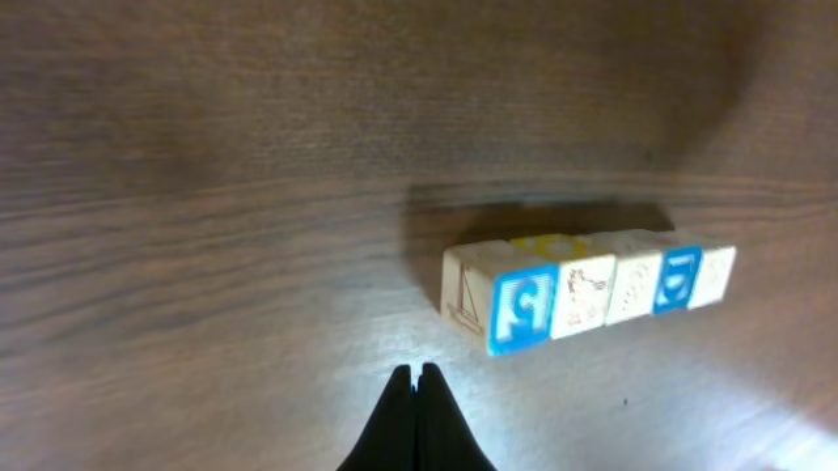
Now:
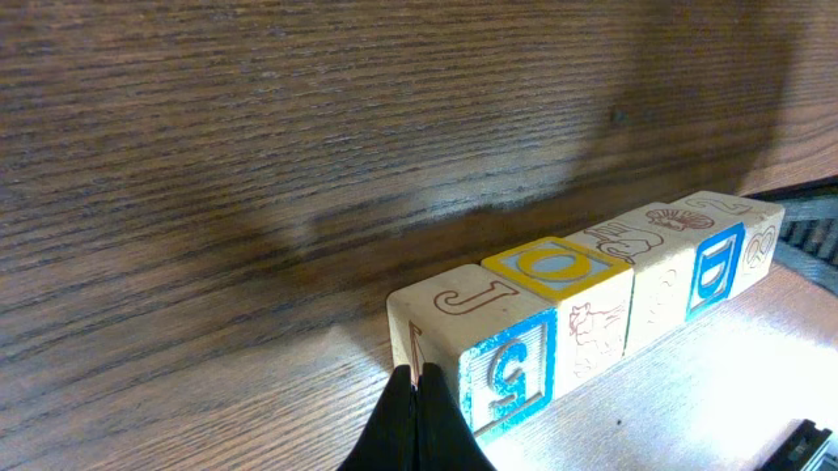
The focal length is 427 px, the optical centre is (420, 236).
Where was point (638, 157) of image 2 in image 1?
[661, 190]
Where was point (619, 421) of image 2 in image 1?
[626, 401]
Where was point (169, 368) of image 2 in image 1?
[386, 254]
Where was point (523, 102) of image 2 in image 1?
[595, 139]
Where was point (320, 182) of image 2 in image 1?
[481, 163]
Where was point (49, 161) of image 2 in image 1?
[373, 125]
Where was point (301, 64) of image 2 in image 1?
[488, 96]
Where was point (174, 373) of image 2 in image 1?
[387, 258]
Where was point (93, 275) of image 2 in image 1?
[371, 189]
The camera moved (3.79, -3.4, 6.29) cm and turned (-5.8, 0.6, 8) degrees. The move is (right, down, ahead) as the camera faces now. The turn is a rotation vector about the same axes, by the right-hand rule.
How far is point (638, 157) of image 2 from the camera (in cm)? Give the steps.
In image 1: (661, 190)
Lens distortion: small
Without the rotation = (661, 190) rotated by (5.8, -0.6, -8) degrees = (648, 113)
Shift in y = 113 − 157 = -44 px
Pixels from centre = 113 − 236 = -123 px
Depth = (focal length × move down − pixels from centre × move ahead) ÷ shift = (427 × (-3.4) − (-123) × 6.29) ÷ (-44) = (-1451.8 − (-773.67)) ÷ (-44) = -678.13 ÷ (-44) = 15.4 cm
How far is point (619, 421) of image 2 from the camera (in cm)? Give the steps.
In image 1: (626, 401)
Lens distortion: small
Without the rotation = (626, 401) rotated by (5.8, -0.6, -8) degrees = (632, 324)
Shift in y = 324 − 421 = -97 px
Pixels from centre = 324 − 236 = 88 px
Depth = (focal length × move down − pixels from centre × move ahead) ÷ shift = (427 × (-3.4) − 88 × 6.29) ÷ (-97) = (-1451.8 − 553.52) ÷ (-97) = -2005.32 ÷ (-97) = 20.7 cm
